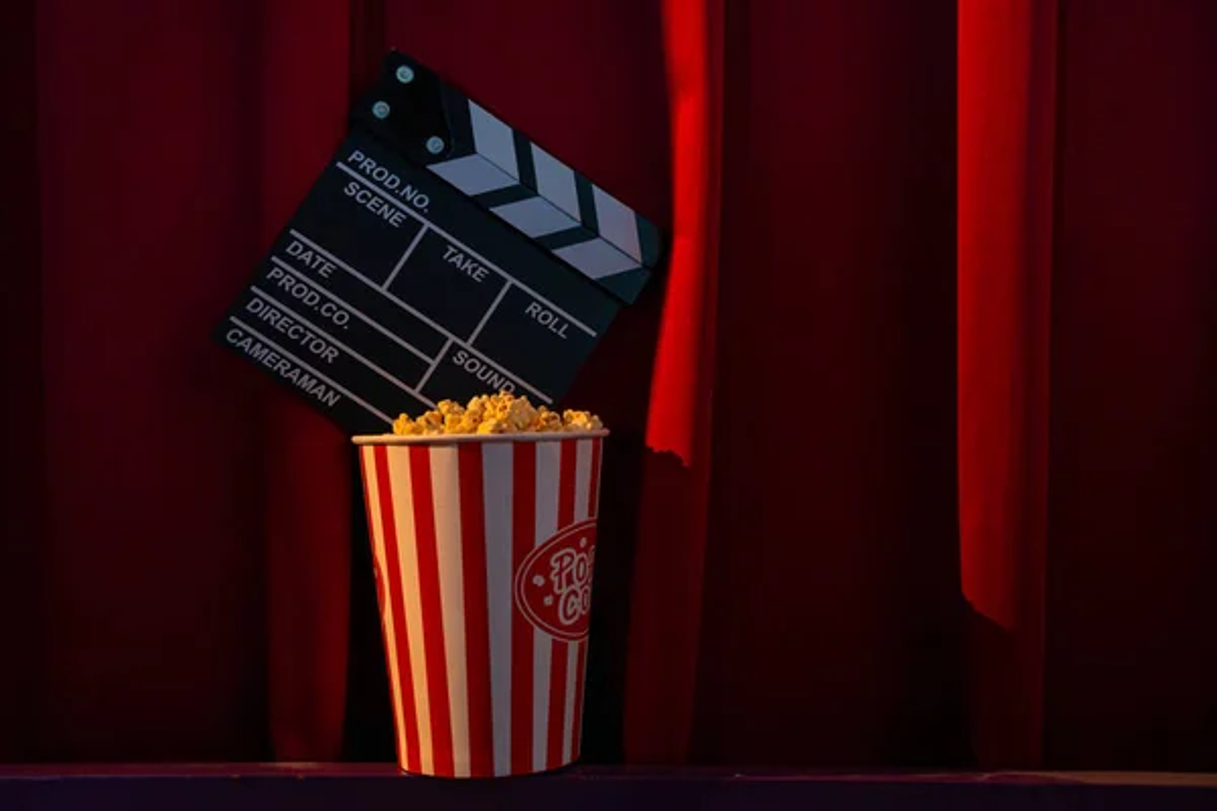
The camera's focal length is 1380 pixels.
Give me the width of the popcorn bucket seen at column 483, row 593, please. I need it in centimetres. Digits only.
11.7
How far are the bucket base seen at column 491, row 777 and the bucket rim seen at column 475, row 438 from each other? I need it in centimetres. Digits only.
19.2
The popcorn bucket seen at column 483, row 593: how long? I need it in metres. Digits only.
0.189
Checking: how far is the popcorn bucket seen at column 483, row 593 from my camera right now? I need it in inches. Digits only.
29.9
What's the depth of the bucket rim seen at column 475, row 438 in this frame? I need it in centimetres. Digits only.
75.2
